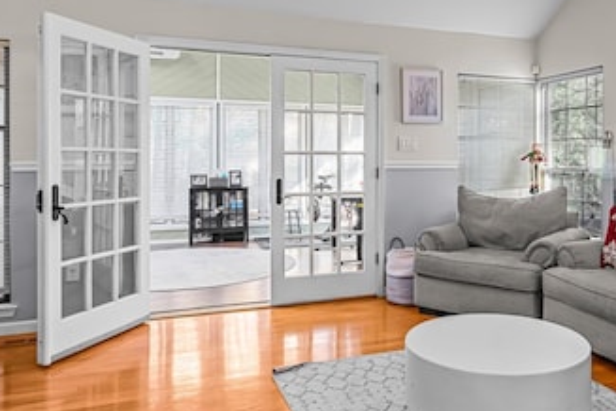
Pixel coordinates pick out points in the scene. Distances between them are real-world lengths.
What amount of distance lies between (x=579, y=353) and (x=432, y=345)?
0.59 m

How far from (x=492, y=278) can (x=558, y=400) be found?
177 centimetres

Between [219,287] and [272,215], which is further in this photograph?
[219,287]

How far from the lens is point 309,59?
4.67 metres

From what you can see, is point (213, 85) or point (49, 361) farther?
point (213, 85)

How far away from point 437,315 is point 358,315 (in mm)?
573

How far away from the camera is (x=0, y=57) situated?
13.6 feet

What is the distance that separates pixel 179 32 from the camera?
4429mm

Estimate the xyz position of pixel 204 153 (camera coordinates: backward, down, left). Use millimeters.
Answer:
(-8774, -751, 1414)

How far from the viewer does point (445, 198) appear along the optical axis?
5135mm

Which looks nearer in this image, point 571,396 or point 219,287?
point 571,396

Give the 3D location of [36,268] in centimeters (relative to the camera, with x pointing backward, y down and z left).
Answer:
(-426, 39, 173)

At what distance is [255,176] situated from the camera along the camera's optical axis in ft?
29.4

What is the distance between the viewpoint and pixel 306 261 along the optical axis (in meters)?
4.81

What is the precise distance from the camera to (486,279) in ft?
12.9

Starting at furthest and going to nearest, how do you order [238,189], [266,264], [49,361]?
[238,189], [266,264], [49,361]

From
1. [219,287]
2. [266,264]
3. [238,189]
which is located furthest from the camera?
[238,189]

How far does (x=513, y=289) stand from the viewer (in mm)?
3811

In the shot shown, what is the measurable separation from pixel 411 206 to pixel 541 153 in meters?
1.27

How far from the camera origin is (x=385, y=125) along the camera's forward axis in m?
4.87

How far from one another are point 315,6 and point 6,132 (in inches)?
89.6

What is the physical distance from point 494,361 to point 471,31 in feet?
11.4

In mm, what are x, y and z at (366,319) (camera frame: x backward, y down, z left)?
(-4336, 803, -434)
